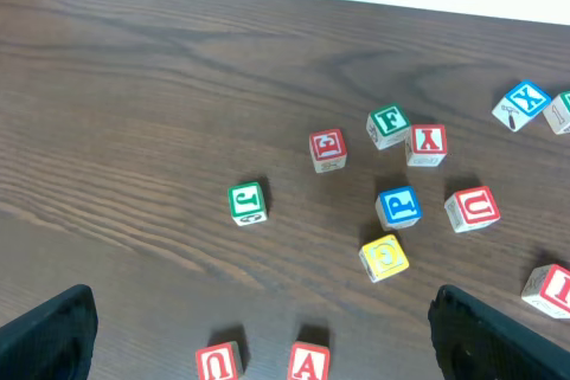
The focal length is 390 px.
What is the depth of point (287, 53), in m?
0.452
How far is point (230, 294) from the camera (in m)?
0.360
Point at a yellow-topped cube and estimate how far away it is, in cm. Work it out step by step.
Pixel: (382, 255)
Opposite edges: (365, 266), (402, 249)
Apparent size = √((402 − 365)² + (266 − 249)²) = 41 px
True size ≈ 3.4 cm
Distance = focal length × true size / apparent size = 390 × 3.4 / 41 = 32.3 cm
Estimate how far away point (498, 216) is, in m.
0.324
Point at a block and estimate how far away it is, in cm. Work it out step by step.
Pixel: (556, 290)
Opposite edges: (547, 313), (567, 271)
Apparent size = √((567 − 547)² + (313 − 271)²) = 47 px
True size ≈ 3.7 cm
Distance = focal length × true size / apparent size = 390 × 3.7 / 47 = 30.7 cm
